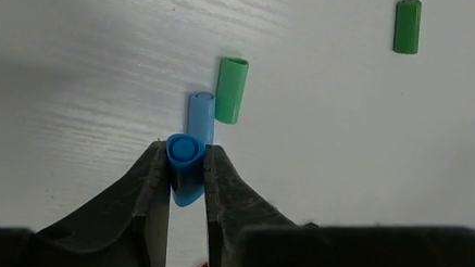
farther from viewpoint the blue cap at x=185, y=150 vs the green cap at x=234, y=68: The green cap.
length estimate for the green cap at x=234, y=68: 3.1 cm.
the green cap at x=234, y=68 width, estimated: 1.2 cm.
